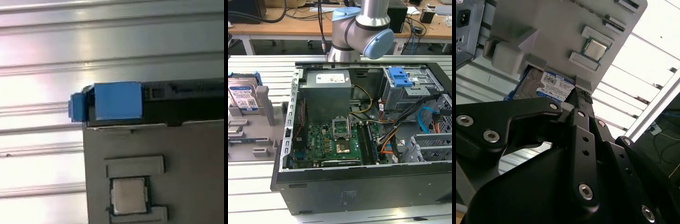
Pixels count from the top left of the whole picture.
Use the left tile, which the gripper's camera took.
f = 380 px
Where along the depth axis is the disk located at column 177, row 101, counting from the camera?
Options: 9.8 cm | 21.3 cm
21.3 cm
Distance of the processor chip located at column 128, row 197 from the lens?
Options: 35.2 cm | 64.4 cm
35.2 cm
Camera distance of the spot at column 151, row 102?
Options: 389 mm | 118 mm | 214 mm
214 mm
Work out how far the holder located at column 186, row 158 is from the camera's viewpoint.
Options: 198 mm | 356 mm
356 mm
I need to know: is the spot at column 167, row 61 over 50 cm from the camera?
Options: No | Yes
No
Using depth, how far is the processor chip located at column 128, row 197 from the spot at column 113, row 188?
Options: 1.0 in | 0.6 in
0.6 in
